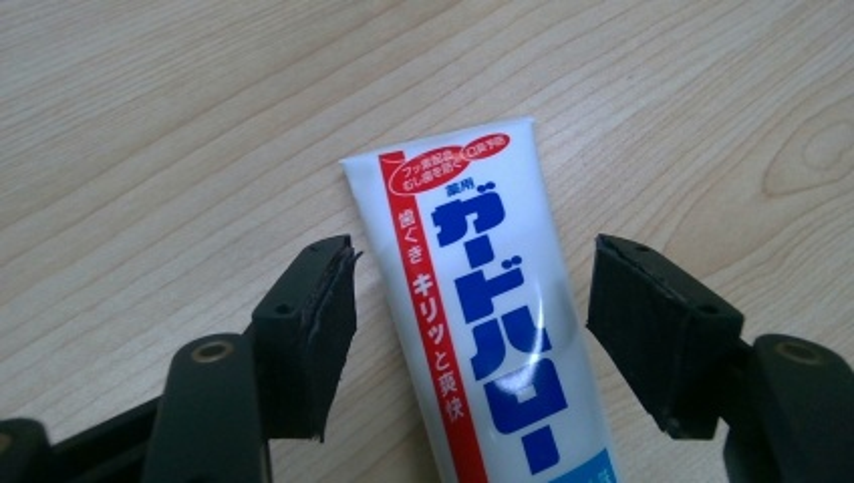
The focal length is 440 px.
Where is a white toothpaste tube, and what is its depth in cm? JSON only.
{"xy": [482, 302], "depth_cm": 10.7}
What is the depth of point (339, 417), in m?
0.12
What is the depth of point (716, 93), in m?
0.15
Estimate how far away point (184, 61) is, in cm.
14.9
